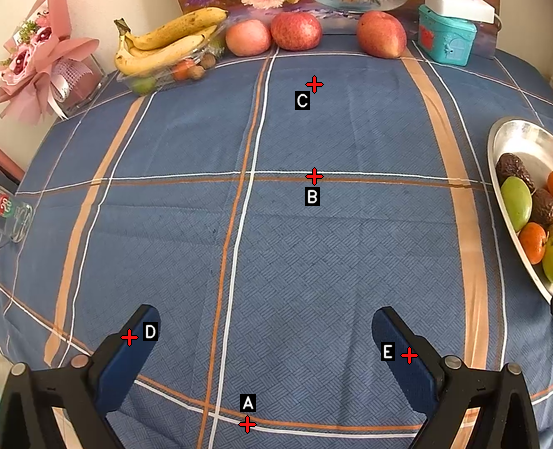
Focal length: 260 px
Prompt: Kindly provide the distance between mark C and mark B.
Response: 139 millimeters

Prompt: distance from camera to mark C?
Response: 280 millimeters

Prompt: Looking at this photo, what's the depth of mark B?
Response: 229 millimeters

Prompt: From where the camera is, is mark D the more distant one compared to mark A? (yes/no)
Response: no

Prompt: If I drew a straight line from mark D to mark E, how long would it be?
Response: 99 millimeters

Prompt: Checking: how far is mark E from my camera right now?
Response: 72 millimeters

